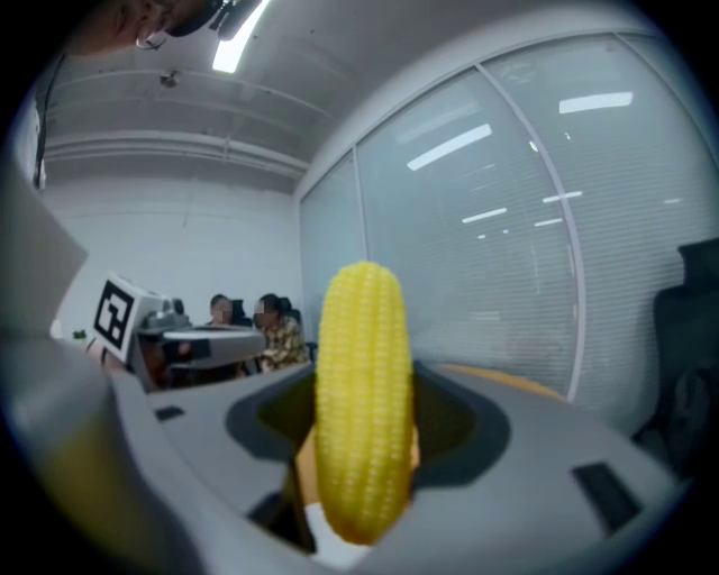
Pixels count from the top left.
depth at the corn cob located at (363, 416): 0.074 m
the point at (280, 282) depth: 1.897 m
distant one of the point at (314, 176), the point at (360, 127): the point at (314, 176)
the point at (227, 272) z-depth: 1.579 m
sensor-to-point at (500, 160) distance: 0.518 m
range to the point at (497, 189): 0.558 m
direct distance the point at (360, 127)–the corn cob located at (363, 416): 1.785 m
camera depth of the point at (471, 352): 0.677 m
